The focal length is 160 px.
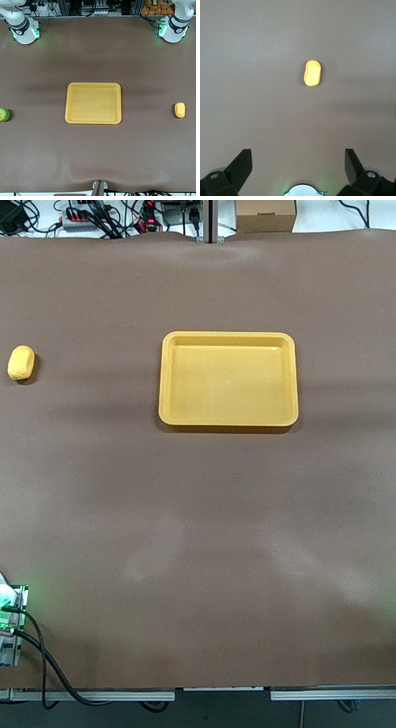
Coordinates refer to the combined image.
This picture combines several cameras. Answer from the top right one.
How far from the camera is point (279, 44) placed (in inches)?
23.22

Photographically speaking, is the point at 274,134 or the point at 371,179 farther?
the point at 274,134

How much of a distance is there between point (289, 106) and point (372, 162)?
1.388 feet

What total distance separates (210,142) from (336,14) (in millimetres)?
730

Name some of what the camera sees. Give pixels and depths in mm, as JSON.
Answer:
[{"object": "potato", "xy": [312, 73], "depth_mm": 545}]

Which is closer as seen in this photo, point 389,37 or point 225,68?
point 389,37

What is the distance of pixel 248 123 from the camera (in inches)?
26.56

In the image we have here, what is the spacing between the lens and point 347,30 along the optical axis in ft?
1.803

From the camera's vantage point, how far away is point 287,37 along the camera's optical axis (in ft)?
1.906

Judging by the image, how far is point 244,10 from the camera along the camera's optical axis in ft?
1.897

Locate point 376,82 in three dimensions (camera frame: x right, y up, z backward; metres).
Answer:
(0.294, 0.058, -0.575)

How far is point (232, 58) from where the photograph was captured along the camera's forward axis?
62.3cm

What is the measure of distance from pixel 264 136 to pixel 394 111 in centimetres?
53.5

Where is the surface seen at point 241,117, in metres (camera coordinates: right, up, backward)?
(-0.232, -0.081, -0.672)

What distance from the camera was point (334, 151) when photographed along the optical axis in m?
0.655

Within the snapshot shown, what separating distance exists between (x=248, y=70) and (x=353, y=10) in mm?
438

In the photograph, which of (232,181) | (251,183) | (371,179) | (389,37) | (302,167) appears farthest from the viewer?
(251,183)

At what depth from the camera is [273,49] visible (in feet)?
1.957
